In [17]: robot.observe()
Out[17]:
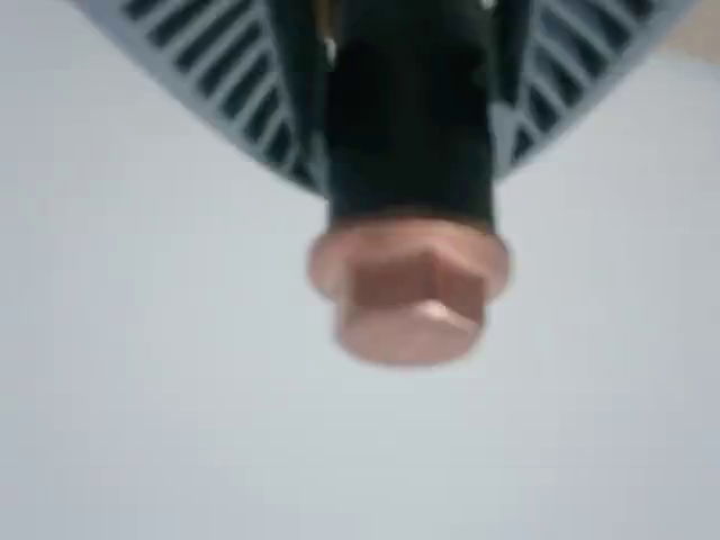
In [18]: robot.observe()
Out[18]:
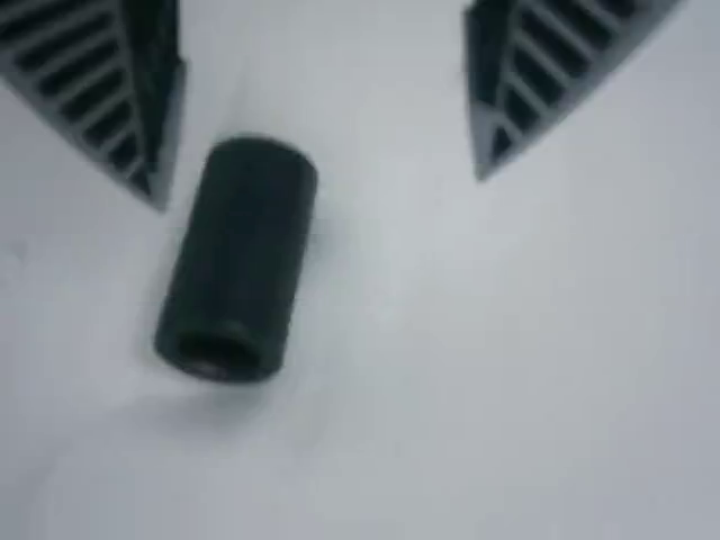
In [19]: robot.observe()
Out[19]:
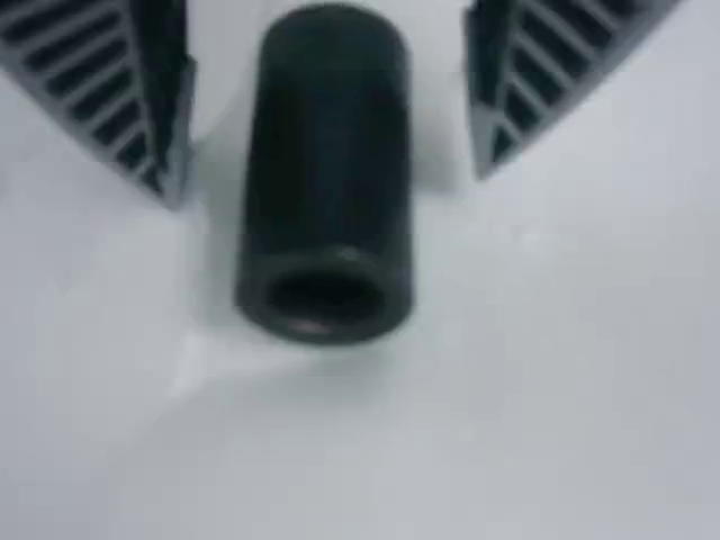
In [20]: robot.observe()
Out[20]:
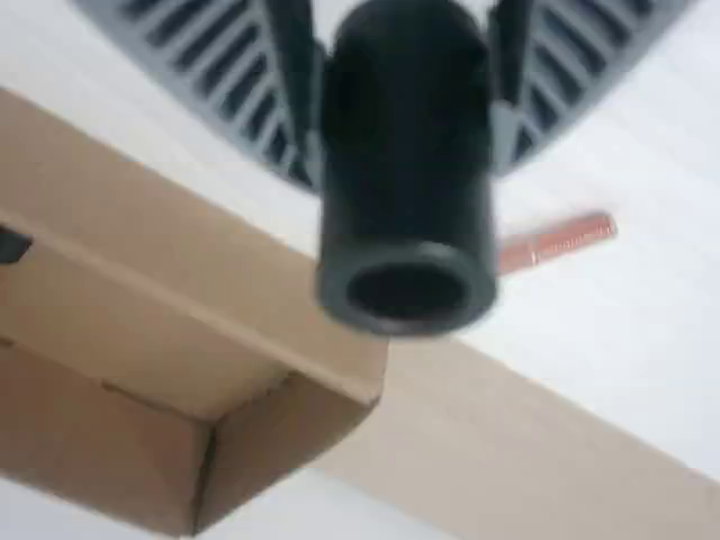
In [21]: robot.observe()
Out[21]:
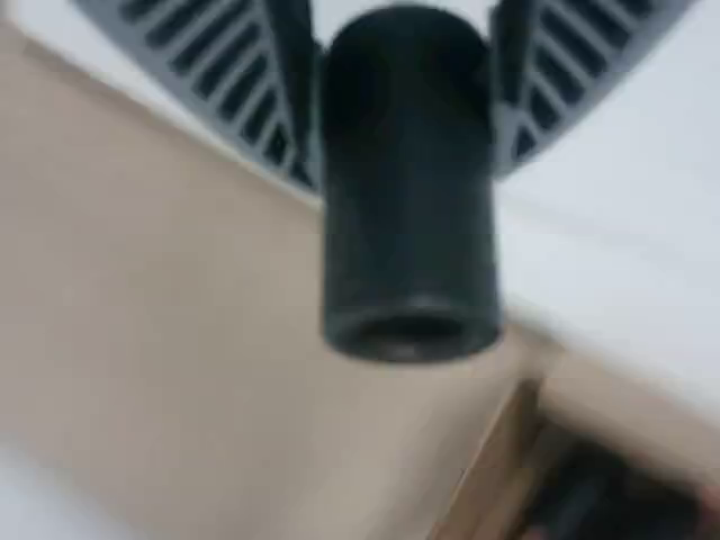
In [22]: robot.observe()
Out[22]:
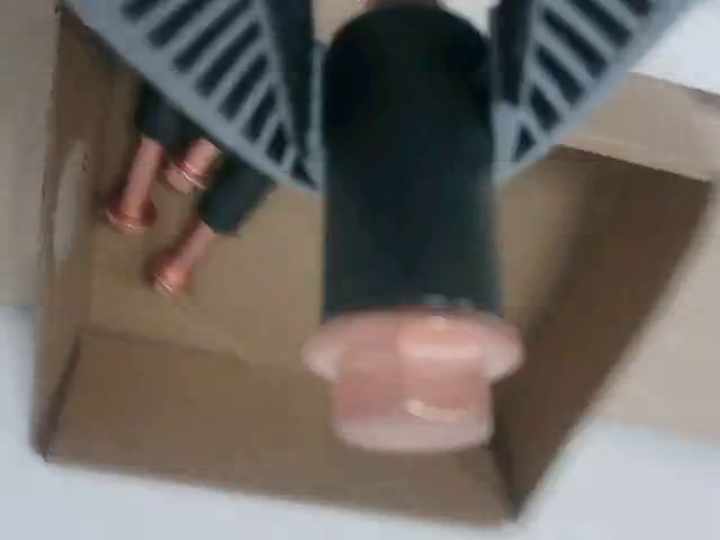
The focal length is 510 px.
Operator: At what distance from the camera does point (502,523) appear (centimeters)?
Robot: 26.0
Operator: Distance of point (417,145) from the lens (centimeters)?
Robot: 7.4
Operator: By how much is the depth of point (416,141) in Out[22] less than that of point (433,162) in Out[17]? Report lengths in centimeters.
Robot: 3.0
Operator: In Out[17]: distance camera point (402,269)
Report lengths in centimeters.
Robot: 10.1
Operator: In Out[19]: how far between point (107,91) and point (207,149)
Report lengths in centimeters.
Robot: 3.5
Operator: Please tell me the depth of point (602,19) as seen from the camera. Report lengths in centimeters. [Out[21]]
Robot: 8.4
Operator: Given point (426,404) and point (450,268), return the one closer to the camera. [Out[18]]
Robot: point (450,268)
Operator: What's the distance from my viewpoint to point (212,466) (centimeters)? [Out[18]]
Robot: 22.2
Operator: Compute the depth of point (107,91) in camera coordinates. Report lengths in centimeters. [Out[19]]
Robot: 8.4
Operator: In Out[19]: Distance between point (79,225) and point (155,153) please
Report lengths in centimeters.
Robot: 4.7
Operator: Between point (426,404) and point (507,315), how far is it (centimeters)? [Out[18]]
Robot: 5.0
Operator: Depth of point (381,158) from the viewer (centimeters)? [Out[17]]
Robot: 10.6
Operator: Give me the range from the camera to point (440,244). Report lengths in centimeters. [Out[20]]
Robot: 12.2
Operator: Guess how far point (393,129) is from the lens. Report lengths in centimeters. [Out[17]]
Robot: 10.8
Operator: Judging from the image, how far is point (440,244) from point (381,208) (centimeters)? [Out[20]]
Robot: 1.7
